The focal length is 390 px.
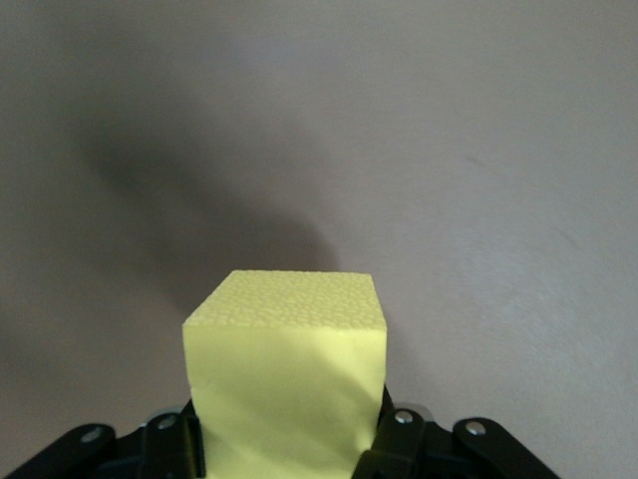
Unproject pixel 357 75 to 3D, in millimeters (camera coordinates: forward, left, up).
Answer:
(207, -19, 89)

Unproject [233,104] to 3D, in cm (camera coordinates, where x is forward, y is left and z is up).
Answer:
(21.4, 4.9, 7.6)

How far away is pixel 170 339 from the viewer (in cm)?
23.0

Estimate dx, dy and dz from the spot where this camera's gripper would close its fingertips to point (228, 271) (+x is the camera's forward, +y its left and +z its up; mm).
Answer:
(59, 43, 42)

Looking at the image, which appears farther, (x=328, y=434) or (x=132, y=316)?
(x=132, y=316)

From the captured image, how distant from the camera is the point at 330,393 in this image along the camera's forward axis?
0.107 meters

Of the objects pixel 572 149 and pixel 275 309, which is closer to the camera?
pixel 275 309

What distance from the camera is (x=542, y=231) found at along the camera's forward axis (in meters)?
0.205

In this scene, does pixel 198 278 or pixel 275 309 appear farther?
pixel 198 278

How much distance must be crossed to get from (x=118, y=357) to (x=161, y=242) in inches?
3.06

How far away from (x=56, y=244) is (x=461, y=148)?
242mm

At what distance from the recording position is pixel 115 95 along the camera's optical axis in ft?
0.721

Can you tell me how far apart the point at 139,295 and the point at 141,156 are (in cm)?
8.2

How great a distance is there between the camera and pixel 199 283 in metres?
0.225

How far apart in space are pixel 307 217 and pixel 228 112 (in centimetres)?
7.3

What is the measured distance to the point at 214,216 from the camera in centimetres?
22.0

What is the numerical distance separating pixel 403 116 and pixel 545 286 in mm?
120

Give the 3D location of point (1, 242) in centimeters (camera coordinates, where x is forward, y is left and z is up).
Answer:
(23.4, 19.6, -0.1)

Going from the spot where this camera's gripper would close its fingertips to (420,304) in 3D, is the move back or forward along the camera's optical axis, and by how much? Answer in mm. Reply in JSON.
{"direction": "forward", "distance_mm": 51}

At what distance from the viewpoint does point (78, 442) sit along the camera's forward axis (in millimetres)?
101

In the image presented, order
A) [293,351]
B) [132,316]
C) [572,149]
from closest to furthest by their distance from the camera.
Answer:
[293,351] < [572,149] < [132,316]

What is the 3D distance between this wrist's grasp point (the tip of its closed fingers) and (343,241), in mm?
82

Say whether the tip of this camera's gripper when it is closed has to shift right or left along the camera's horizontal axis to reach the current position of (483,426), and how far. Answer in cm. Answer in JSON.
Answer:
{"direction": "right", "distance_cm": 5.5}

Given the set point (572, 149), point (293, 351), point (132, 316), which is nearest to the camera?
point (293, 351)

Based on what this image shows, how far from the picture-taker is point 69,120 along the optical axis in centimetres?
22.4

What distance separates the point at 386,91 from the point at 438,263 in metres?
0.097

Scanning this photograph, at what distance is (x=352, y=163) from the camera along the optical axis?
21.1cm
